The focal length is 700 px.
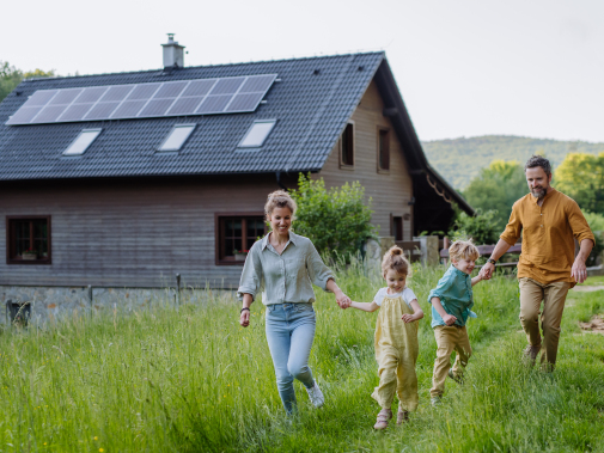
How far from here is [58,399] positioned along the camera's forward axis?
5133mm

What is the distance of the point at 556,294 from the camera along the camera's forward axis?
5932mm

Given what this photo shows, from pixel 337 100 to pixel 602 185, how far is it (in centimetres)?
5038

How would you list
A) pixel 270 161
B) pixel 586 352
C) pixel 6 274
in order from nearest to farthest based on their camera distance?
pixel 586 352, pixel 270 161, pixel 6 274

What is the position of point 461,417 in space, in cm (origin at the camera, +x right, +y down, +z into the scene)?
(100, 120, 434)

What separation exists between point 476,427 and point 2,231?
67.0 ft

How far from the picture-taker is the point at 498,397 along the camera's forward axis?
4.88 m

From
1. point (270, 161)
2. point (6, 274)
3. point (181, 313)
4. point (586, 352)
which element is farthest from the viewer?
point (6, 274)

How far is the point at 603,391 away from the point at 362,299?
193 inches

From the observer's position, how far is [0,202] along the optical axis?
21.8 meters

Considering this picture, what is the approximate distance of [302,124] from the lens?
18825 mm

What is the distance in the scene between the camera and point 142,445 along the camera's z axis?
4476mm

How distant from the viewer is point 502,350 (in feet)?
19.8

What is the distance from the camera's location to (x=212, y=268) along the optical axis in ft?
63.0

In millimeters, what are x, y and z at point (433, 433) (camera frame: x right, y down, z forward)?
(852, 1339, 4486)

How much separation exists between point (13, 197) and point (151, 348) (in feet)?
56.8

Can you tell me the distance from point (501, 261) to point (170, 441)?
12860mm

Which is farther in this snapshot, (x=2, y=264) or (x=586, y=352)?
(x=2, y=264)

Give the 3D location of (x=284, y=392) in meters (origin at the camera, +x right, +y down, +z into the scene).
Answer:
(-0.14, 1.28, 5.36)

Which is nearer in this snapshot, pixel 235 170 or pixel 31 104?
pixel 235 170

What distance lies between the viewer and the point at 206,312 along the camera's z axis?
1025cm

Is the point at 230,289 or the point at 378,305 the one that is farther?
the point at 230,289

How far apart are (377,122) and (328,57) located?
8.45 feet
